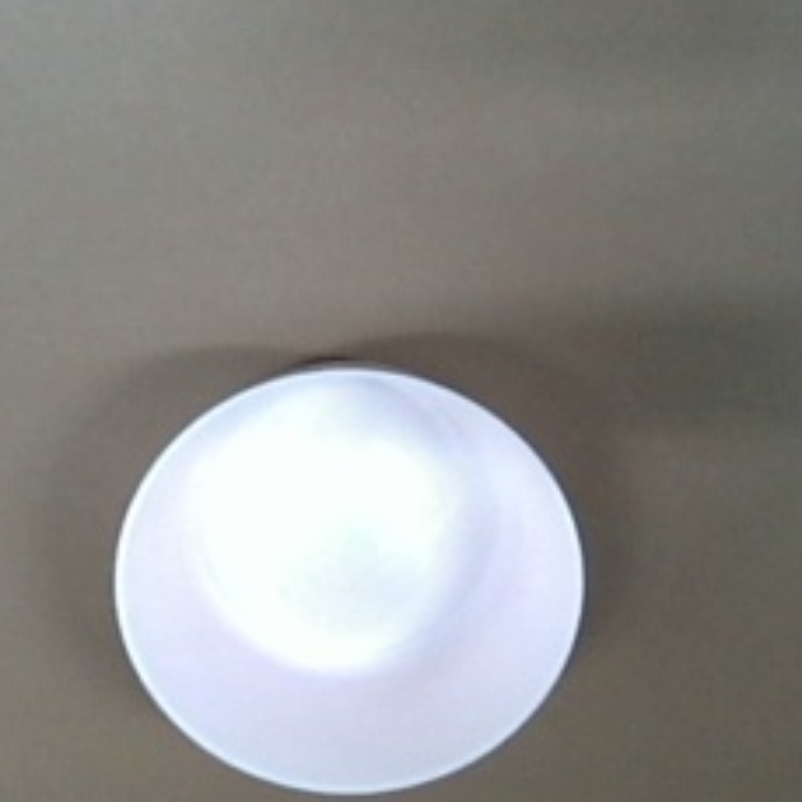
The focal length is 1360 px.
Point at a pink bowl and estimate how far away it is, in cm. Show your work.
Location: (351, 579)
Edge pixels: (141, 478), (555, 684)
Apparent size = sqrt((555 - 141)^2 + (684 - 478)^2) = 462 px
Actual size ≈ 12.0 cm
Distance from the camera = focal length * actual size / apparent size = 1360 * 12.0 / 462 = 35.3 cm
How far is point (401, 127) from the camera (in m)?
0.352
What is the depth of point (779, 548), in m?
0.384
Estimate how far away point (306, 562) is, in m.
0.383
